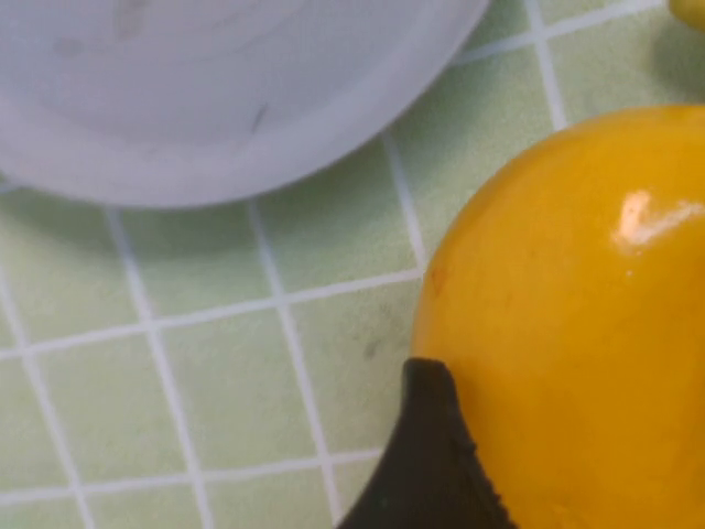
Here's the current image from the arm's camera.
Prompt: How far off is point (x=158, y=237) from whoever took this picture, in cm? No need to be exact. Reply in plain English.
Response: From where the picture was taken, point (x=158, y=237) is about 19 centimeters away.

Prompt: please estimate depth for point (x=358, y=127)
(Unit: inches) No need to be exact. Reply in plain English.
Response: The estimated depth of point (x=358, y=127) from the camera is 6 inches.

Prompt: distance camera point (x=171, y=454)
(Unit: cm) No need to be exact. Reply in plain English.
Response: The distance between the lens and point (x=171, y=454) is 20 centimeters.

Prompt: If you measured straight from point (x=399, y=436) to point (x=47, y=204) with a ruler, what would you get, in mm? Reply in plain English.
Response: Taking depth into account, point (x=399, y=436) and point (x=47, y=204) are 148 millimeters apart.

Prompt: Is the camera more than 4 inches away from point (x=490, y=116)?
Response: yes

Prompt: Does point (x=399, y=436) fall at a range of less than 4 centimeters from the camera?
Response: no

